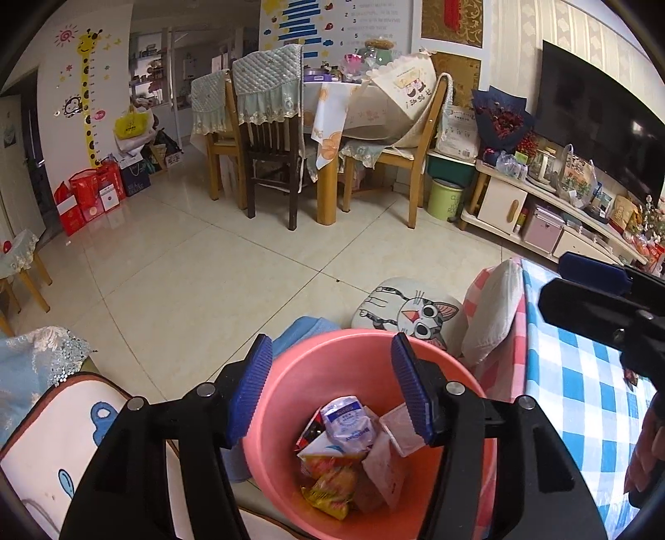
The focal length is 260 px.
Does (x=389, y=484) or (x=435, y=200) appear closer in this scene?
(x=389, y=484)

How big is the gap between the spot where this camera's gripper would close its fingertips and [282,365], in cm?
10.7

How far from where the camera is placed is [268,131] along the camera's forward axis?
1.080 meters

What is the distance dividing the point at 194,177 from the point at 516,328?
262.3cm

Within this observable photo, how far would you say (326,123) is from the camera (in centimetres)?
100.0

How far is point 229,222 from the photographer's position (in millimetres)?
1425

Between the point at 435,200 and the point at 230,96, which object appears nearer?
the point at 230,96

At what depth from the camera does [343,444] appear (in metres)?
0.273

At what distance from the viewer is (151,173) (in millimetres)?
2202

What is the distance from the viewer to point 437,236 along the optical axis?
138.1cm

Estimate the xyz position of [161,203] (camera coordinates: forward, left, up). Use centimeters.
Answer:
(168.4, 140.8, 58.1)

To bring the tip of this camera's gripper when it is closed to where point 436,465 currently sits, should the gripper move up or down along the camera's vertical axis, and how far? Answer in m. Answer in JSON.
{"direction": "down", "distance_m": 0.198}

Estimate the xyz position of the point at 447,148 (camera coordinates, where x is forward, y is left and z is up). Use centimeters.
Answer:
(131.6, -69.2, 76.9)

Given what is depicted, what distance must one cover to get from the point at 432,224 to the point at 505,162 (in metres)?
0.609

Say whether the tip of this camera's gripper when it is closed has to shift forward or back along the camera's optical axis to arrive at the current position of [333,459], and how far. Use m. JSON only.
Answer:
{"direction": "forward", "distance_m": 0.125}

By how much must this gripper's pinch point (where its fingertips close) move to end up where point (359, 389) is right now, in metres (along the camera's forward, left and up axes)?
(0.180, -0.033, -0.115)

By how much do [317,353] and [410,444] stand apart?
0.558 ft

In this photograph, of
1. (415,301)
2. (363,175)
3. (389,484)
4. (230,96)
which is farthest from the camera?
(363,175)

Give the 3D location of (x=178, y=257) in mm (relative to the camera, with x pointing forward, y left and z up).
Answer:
(1158, 817, 92)

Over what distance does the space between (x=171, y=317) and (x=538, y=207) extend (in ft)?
6.185

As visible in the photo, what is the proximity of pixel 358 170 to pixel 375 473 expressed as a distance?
1532 mm

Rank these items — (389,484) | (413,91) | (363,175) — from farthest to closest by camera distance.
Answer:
1. (363,175)
2. (413,91)
3. (389,484)

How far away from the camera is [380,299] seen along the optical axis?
628 mm

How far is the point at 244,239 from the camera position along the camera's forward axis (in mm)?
1287

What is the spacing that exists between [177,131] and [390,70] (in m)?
3.227

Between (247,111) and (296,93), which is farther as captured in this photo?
(247,111)

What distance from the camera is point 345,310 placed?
948 millimetres
